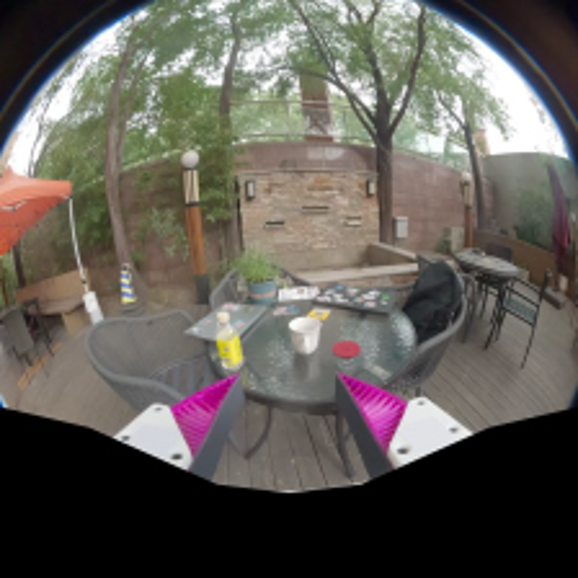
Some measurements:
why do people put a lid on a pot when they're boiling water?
the lid keeps the heat in, so the water boils faster.
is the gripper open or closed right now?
it's open
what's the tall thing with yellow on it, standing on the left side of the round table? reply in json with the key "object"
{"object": "bottle"}
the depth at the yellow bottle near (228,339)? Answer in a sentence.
The photo places the yellow bottle near (228,339) at a depth of 57.2 cm.
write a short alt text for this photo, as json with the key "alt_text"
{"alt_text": "a gripper in front of a glass patio table with chairs around it, on a wooden deck with trees and a wall behind"}
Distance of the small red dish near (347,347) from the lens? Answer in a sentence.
The distance between the lens and the small red dish near (347,347) is 68.5 cm.
